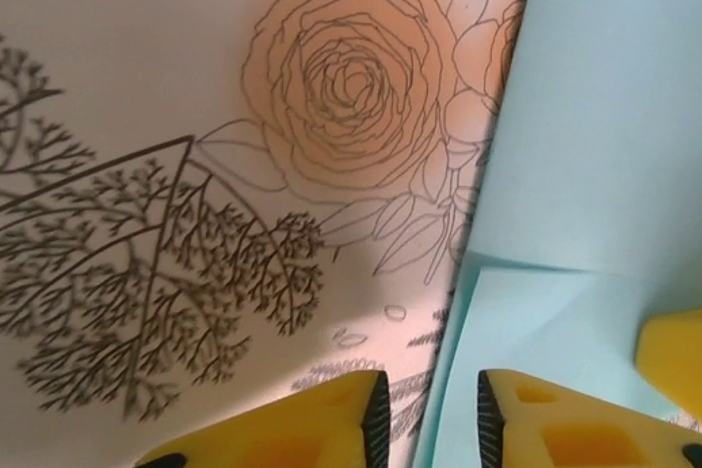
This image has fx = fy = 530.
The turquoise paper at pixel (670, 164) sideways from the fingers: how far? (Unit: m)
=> Maybe 0.060 meters right.
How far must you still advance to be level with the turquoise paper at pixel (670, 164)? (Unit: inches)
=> It's 2.1 inches.
